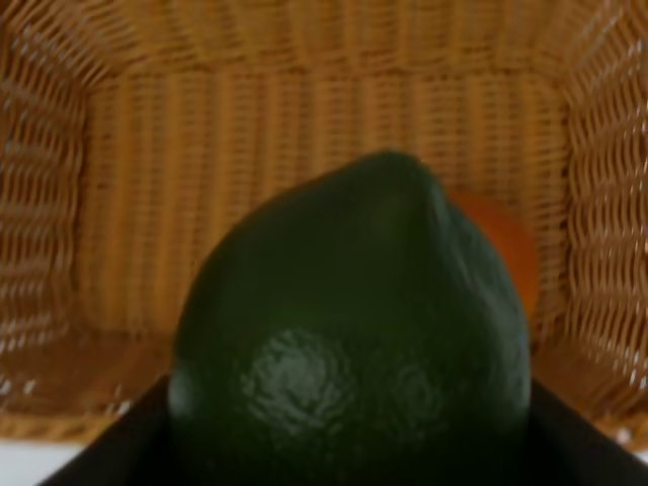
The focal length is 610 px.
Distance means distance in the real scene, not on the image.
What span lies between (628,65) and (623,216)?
69 mm

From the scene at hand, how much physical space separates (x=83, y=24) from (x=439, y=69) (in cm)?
17.9

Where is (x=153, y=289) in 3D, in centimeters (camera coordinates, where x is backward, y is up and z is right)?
(-31.6, -2.1, -8.8)

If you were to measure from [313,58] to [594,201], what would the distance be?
6.29 inches

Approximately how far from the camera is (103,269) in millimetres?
318

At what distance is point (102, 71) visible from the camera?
12.59 inches

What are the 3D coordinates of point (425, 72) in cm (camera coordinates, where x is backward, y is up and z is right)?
(-32.7, 9.4, 5.4)

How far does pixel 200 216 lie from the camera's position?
1.049 feet

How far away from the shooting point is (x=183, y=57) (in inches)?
12.66

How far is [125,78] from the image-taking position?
327mm

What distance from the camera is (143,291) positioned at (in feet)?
1.038

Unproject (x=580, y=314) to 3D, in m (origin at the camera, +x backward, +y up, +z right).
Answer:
(-0.298, -0.032, 0.124)

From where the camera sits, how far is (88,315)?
0.316 meters

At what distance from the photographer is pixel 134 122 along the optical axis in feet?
1.078

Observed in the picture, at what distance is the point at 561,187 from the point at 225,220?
0.174m

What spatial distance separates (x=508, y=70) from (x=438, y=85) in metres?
0.037

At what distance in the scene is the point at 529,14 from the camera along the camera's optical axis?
298 mm

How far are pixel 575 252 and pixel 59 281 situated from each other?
0.257 m
